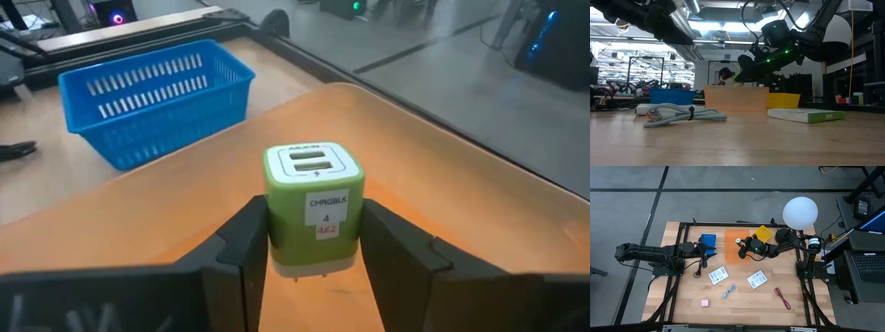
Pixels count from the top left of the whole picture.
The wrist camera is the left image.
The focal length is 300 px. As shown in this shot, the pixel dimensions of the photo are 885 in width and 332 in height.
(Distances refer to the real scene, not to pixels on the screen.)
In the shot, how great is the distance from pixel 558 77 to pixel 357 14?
1.790 metres

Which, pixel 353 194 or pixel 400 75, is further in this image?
pixel 400 75

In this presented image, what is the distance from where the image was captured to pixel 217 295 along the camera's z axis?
4.3 cm

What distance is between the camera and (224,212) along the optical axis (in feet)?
0.740

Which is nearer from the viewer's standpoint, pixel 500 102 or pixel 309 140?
pixel 309 140

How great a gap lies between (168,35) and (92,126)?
12.42 inches

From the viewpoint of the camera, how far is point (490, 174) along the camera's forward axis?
6.96 inches

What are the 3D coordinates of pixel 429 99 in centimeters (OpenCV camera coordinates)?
(89.7, -42.7, 197.6)

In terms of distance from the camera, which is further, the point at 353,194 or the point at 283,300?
the point at 283,300

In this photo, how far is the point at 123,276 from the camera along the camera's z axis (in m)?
0.035

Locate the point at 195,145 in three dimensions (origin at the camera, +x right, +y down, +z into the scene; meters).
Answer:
(-0.062, -0.012, 0.190)

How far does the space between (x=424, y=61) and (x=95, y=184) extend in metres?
2.590

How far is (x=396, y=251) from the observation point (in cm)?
7.4

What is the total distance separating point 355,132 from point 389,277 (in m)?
0.178

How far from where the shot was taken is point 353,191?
3.66 inches

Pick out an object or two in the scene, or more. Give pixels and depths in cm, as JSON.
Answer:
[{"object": "small green-and-white cube", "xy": [312, 208], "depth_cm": 9.3}]

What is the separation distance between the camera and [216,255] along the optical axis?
65 mm

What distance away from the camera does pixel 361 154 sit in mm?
249
